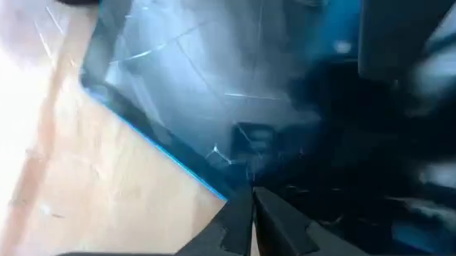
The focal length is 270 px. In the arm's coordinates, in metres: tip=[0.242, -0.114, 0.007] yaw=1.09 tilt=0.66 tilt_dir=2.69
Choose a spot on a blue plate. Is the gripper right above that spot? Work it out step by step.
Blue plate: at (226, 179)
Spot straight below the gripper: (248, 205)
Offset right in the image ≈ -0.010 m
Offset up in the image ≈ 0.011 m
Image right, in the arm's axes = (cos(yaw), sin(yaw)) = (cos(1.09), sin(1.09)) = (0.462, 0.887)
Image up, in the arm's axes = (-sin(yaw), cos(yaw)) = (-0.887, 0.462)
Move = offset right × image right + offset up × image up = -0.010 × (0.462, 0.887) + 0.011 × (-0.887, 0.462) = (-0.014, -0.004) m
Goal = tip + move = (0.242, -0.114) + (-0.014, -0.004) = (0.228, -0.118) m
Distance to move = √((-0.014)² + (-0.004)²) = 0.015 m
Lined up (within 0.02 m)? 0.015 < 0.02, so yes
